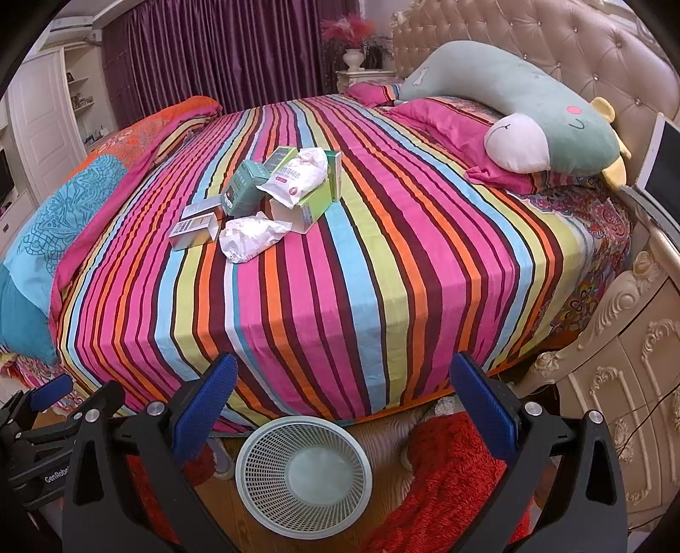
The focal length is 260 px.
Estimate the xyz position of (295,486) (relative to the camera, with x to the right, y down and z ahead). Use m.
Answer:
(-0.123, 0.519, 0.493)

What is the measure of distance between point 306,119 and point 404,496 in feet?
4.10

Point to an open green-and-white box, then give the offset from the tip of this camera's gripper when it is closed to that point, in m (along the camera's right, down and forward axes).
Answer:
(310, 209), offset (-0.050, -0.136, 0.230)

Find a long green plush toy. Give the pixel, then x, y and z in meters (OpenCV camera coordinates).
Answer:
(522,119), at (0.365, -0.327, 0.365)

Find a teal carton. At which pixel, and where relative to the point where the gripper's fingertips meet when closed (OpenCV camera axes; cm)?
(244, 191), offset (-15.5, -17.1, 23.6)

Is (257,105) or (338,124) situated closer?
(338,124)

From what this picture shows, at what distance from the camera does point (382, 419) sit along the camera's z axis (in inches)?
24.37

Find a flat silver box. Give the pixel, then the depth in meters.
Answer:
[194,232], 0.355 meters

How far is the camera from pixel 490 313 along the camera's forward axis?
33.6 cm

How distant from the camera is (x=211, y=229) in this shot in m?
0.37

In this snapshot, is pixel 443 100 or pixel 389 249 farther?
pixel 443 100

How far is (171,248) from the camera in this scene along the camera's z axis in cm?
37.6

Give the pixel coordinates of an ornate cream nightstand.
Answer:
[628,383]

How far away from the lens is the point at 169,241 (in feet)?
1.28

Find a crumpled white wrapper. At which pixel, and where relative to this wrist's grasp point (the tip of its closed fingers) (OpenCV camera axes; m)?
(251, 234), offset (-0.125, -0.096, 0.199)

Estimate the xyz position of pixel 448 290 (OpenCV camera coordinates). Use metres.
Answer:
(0.128, 0.014, 0.303)

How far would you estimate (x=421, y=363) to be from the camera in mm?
375

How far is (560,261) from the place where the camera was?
1.047 feet

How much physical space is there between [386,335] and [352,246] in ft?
0.40

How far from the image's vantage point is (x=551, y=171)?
393 mm

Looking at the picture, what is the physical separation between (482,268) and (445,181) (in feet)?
0.74

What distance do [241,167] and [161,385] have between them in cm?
36.9

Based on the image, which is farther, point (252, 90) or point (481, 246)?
point (252, 90)
